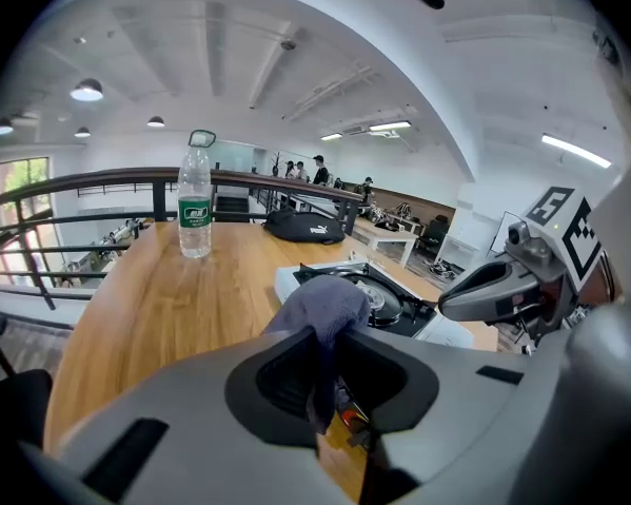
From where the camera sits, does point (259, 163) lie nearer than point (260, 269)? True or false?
false
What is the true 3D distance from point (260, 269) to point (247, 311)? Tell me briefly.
Best guess: 0.16 m.
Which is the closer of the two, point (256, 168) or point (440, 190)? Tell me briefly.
Point (440, 190) is the nearer one.
